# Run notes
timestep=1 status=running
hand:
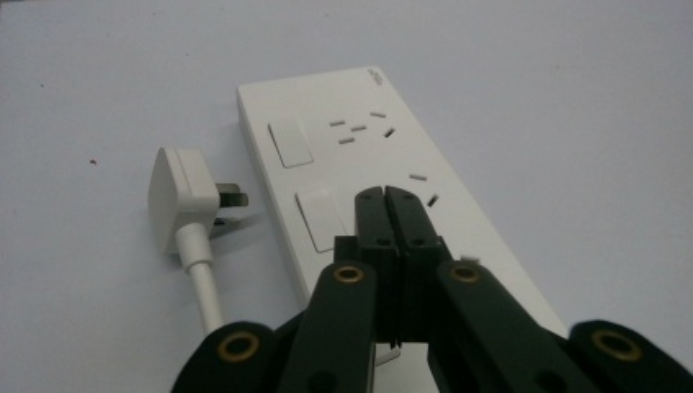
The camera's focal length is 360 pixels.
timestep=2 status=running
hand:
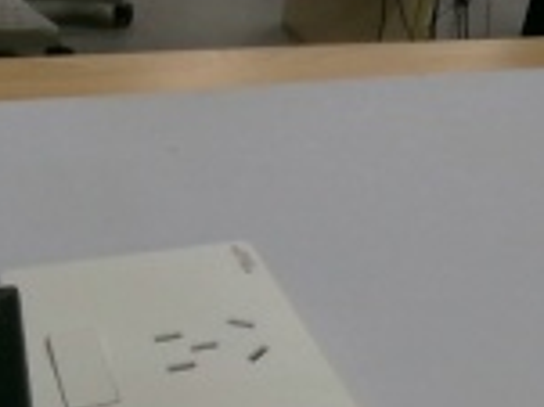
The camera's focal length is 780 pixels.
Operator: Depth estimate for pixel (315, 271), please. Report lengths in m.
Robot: 0.306 meters
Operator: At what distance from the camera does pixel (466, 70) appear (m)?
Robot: 0.555 meters
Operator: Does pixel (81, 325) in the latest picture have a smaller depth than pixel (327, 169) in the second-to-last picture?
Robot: no
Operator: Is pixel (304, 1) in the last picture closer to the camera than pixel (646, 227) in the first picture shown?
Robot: no
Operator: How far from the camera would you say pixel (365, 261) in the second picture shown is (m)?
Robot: 0.318 meters
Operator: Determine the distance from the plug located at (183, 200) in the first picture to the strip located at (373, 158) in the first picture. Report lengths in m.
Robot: 0.085 meters
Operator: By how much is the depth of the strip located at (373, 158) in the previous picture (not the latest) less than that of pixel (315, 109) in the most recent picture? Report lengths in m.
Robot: 0.265 meters
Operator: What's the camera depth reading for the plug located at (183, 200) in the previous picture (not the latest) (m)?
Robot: 0.130 meters
